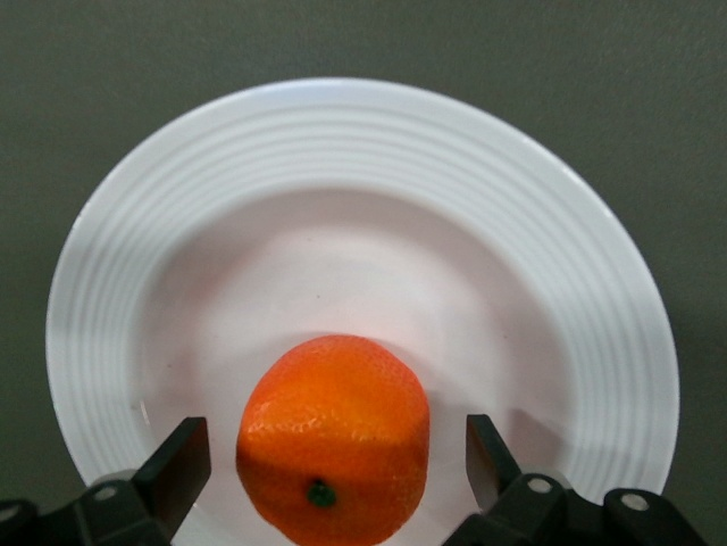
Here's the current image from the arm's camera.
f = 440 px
[request] Along the viewing direction, how far away is the spot at pixel x=623, y=325, in centimetres? Leave out the unit.
[reply] 13.7
[request] Estimate how far from the lens the pale round plate seen at x=364, y=149 is. I need it in centimetres. Leave out the unit.
[reply] 13.7
[request] Looking at this photo, what's the depth of the small round orange fruit, in centimetres? Leave out the unit.
[reply] 12.9
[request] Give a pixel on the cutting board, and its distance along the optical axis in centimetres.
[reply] Not found
